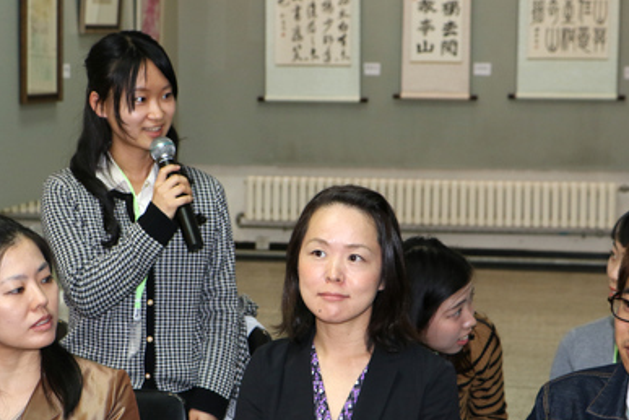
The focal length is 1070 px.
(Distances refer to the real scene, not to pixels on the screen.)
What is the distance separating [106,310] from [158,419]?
30 centimetres

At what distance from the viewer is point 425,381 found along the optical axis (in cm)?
196

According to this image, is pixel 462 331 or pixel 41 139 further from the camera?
pixel 41 139

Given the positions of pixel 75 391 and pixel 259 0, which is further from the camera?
pixel 259 0

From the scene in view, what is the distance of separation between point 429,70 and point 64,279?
637cm

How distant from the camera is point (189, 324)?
7.71 feet

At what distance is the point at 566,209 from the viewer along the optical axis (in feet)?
27.0

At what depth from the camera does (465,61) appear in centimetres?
829

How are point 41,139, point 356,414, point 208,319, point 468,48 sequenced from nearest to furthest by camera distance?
point 356,414 → point 208,319 → point 41,139 → point 468,48

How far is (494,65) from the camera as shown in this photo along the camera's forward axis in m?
8.29

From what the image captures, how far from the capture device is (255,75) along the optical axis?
860 cm

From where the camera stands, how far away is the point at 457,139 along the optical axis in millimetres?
8425

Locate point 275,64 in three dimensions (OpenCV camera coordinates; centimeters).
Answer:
(-31, -116, 854)

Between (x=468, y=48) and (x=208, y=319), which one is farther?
(x=468, y=48)

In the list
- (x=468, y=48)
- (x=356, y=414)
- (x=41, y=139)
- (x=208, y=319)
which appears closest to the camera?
(x=356, y=414)

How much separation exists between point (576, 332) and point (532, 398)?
7.92ft

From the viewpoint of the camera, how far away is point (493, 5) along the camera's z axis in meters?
8.24

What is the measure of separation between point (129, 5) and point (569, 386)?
593cm

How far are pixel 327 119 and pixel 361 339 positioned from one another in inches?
260

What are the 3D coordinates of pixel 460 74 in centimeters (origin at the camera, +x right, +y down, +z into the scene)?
(113, -105, 831)

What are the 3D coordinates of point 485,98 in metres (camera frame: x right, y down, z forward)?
(1.33, -0.87, 8.33)

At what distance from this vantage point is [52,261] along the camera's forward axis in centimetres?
216

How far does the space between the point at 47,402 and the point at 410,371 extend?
2.19ft
